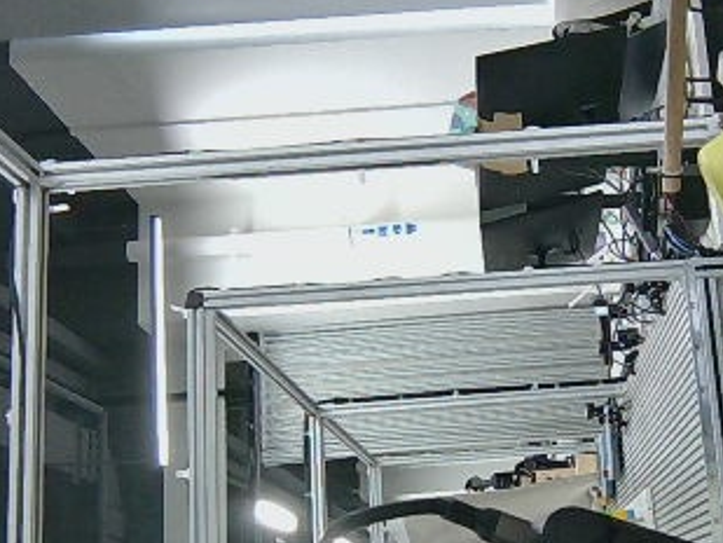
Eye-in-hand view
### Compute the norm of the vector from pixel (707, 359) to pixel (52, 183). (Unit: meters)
1.215 m

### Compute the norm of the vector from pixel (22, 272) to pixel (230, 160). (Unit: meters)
0.297 m

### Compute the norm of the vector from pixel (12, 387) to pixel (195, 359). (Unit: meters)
0.729 m

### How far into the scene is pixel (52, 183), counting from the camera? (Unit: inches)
58.9 in

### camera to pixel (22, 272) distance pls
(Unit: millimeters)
1451 mm

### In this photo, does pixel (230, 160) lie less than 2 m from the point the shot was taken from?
yes

